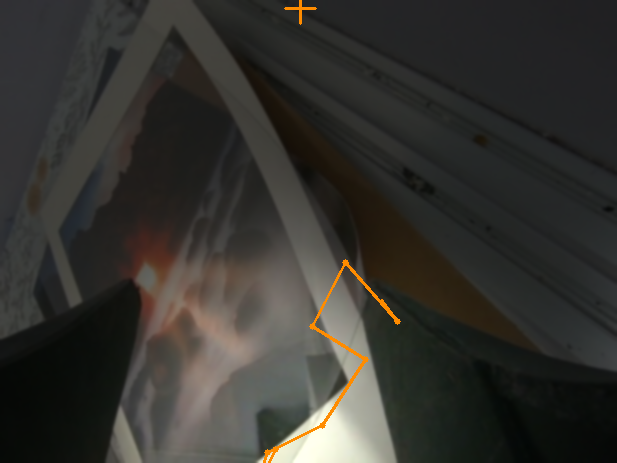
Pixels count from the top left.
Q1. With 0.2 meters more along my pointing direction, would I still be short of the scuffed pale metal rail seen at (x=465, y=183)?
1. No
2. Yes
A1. 1. No

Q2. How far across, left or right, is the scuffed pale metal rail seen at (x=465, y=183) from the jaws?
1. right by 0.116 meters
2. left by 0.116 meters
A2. 1. right by 0.116 meters

